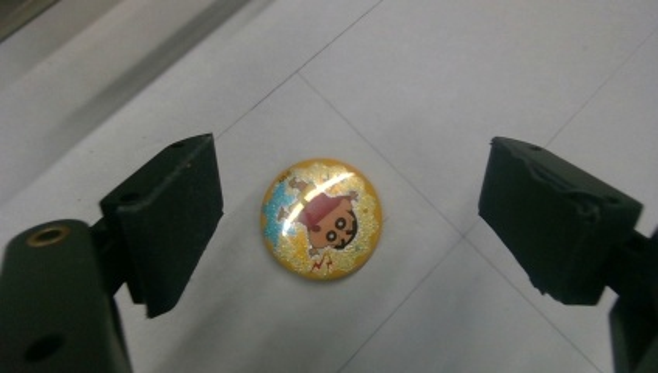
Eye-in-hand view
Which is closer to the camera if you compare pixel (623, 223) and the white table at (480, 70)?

Pixel (623, 223), by the look of it.

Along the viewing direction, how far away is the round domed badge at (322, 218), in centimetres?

12.1 centimetres from the camera.

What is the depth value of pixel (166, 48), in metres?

Somewhere near 0.139 metres.

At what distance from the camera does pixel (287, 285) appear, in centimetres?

Close to 12.1 centimetres.

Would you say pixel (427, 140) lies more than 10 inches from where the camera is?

no

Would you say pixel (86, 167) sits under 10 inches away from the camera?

yes

